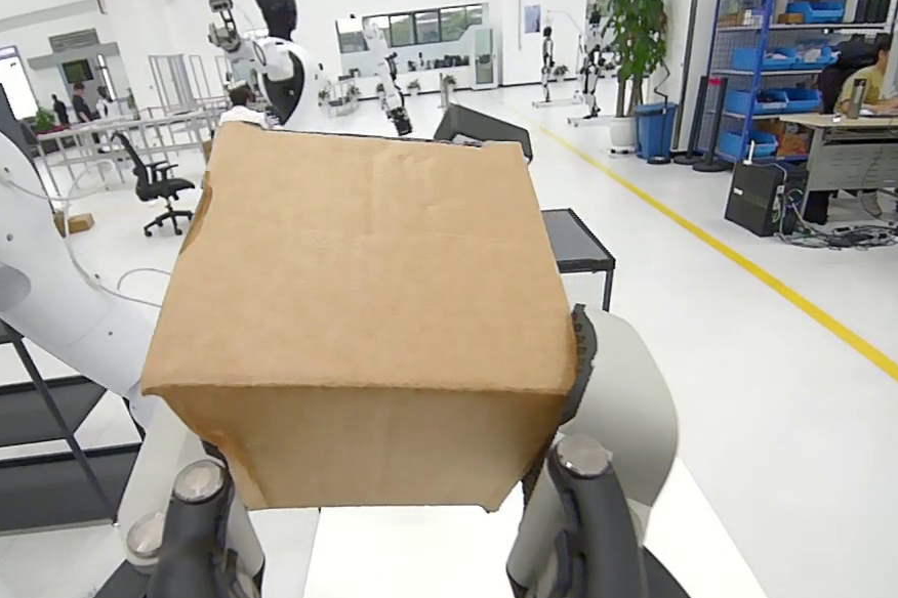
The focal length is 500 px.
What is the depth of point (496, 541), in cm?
70.8
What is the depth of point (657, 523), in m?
0.703
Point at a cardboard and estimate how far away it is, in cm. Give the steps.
Pixel: (365, 332)
Edges: (162, 309), (573, 339)
Size in pixels = sqrt((573 - 162)**2 + (339 - 309)**2) = 412 px
Actual size ~ 7.9 cm
Distance from the camera = focal length * actual size / size in pixels = 500 * 7.9 / 412 = 9.6 cm
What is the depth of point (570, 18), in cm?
598.6
